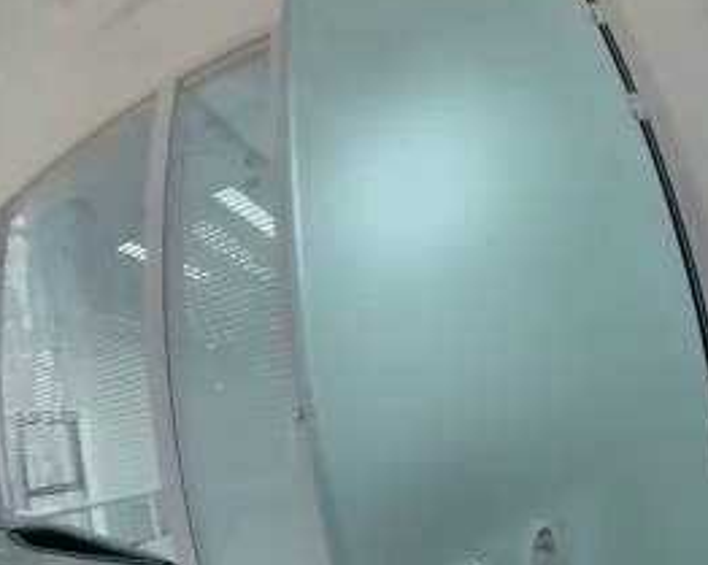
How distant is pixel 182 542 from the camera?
0.910 metres

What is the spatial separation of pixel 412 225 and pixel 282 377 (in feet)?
1.457

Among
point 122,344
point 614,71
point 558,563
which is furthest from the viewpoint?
point 122,344

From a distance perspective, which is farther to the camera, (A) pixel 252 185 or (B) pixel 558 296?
(A) pixel 252 185

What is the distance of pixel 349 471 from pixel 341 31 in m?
1.195

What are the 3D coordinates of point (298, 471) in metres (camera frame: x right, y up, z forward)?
(-0.136, -0.405, 0.843)

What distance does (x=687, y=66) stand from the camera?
742 mm

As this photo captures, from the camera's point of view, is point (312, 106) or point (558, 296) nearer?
point (558, 296)

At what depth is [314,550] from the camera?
0.784 meters

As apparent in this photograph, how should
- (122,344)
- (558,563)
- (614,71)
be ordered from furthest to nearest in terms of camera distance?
1. (122,344)
2. (614,71)
3. (558,563)

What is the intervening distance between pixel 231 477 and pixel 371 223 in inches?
26.84

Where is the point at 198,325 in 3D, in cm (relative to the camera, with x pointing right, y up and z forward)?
(-39.9, -9.9, 105.9)

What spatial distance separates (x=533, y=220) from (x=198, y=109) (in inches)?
41.55

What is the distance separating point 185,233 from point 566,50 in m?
1.086

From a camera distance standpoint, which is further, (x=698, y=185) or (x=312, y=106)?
(x=312, y=106)

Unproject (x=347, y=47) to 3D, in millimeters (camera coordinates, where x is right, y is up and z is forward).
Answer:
(-42, 665, 1151)

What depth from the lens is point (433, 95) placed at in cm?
99.4

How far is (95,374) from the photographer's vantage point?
1184 mm

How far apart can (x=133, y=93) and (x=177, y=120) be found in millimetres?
323

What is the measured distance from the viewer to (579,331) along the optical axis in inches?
27.93

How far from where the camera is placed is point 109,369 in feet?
3.811

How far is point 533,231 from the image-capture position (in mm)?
804

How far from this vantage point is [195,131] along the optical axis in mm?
1262
